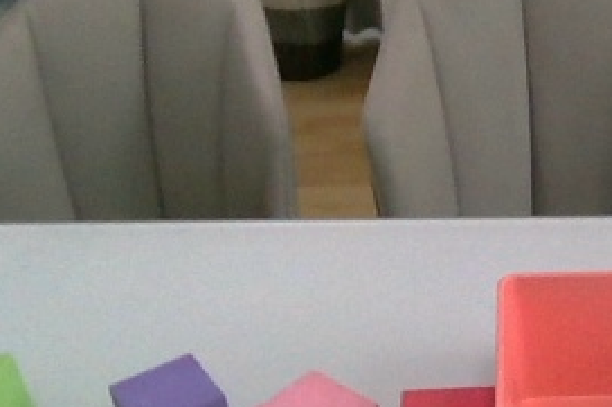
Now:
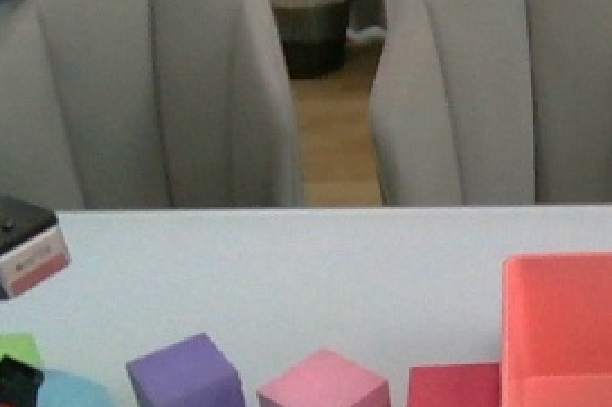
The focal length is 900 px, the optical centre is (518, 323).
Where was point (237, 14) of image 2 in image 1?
[229, 20]
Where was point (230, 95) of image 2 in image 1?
[222, 102]
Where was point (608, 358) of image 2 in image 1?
[606, 379]
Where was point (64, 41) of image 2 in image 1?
[53, 47]
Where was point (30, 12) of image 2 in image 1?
[19, 17]
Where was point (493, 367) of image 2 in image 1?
[488, 391]
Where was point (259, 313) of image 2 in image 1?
[249, 329]
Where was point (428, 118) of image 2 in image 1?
[423, 126]
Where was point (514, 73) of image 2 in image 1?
[510, 80]
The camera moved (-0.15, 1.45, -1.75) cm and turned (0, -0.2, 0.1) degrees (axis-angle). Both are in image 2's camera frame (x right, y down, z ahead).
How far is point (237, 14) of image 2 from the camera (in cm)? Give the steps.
Match in image 1: (229, 20)
Lens distortion: small
With the camera's turn undone = (229, 20) rotated by (0, 0.2, -0.1) degrees = (232, 21)
Disparity in y = 21 - 14 = 7 px, too small to triangulate
Depth by eye ≈ 109.5 cm
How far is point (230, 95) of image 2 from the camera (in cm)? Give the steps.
Match in image 1: (222, 102)
Lens distortion: small
With the camera's turn undone = (222, 102) rotated by (0, 0.2, -0.1) degrees = (225, 103)
Disparity in y = 103 - 95 = 8 px, too small to triangulate
Depth by eye ≈ 113.8 cm
